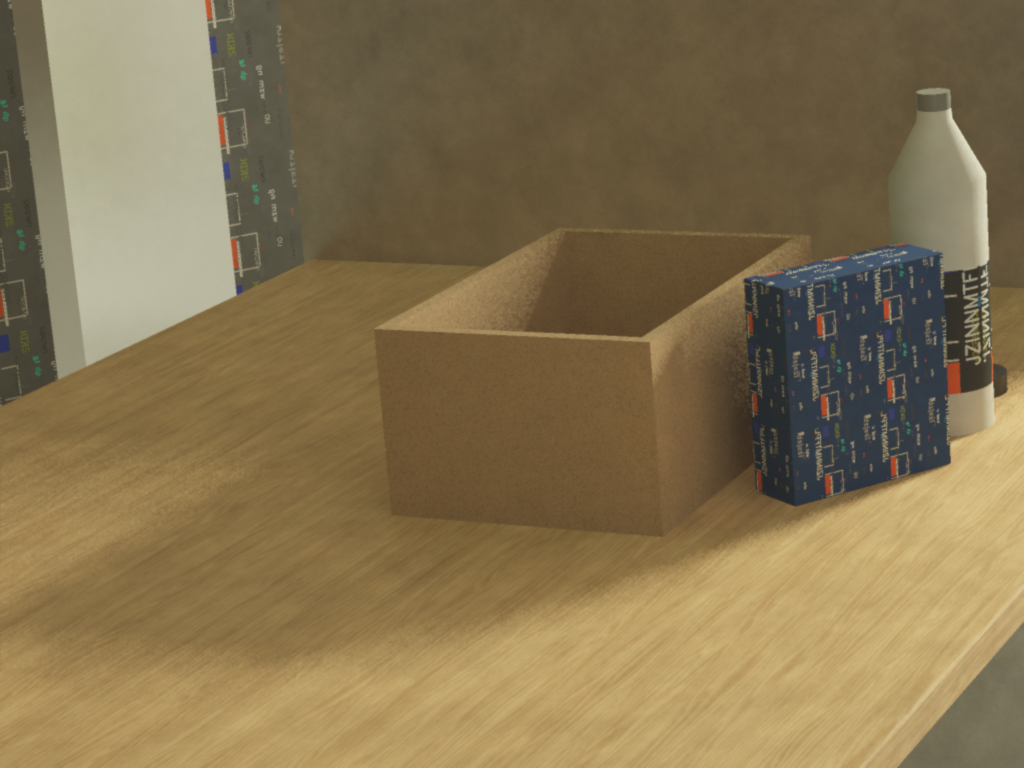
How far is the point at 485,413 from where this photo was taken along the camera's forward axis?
8.222ft

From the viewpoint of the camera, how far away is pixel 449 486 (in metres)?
2.54

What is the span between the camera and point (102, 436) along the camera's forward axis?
289.2 cm

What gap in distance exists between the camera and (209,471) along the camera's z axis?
108.21 inches

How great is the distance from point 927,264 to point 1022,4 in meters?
0.65

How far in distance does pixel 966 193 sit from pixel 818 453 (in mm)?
289

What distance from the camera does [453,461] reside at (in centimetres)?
253.4

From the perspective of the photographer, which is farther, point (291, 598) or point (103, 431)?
point (103, 431)

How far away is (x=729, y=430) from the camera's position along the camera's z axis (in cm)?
258.5

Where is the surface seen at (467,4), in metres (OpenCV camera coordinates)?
(-0.051, -0.437, 3.378)

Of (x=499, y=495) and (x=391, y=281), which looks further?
(x=391, y=281)

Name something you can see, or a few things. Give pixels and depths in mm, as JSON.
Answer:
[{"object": "box", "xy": [847, 372], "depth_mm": 2513}]

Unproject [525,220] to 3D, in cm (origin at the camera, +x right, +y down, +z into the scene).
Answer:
(1.6, -19.1, 342.2)

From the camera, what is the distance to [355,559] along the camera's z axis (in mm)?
2470

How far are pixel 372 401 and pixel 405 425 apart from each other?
0.40 meters

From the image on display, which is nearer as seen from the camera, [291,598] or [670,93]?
[291,598]

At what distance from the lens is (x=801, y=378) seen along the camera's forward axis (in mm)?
2488

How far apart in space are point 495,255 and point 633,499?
1.03 meters
